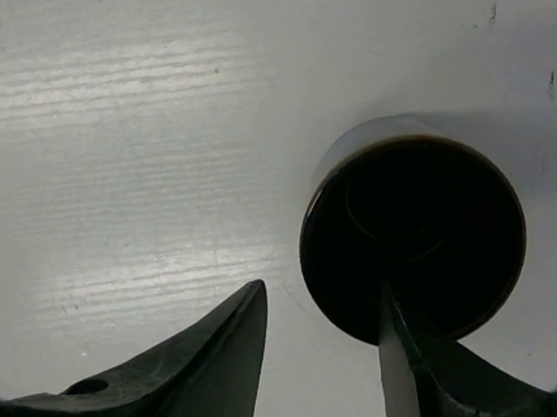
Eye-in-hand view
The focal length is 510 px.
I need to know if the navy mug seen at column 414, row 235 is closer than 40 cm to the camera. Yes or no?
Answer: yes
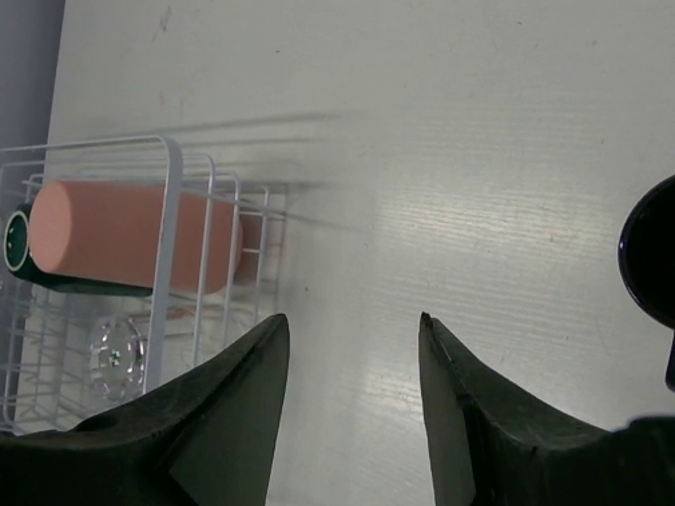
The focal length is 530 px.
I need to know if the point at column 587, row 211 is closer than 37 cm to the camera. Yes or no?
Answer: yes
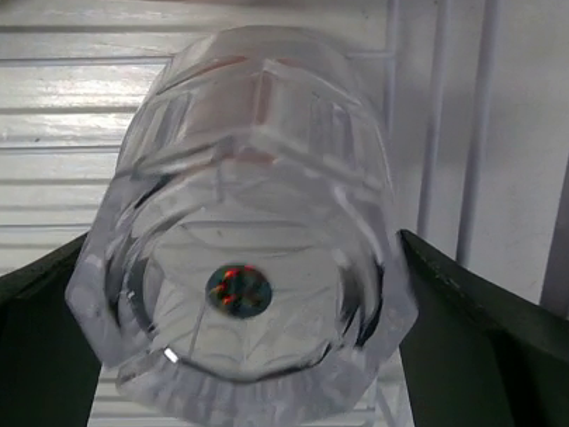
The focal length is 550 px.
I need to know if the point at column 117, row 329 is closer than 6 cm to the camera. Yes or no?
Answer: no
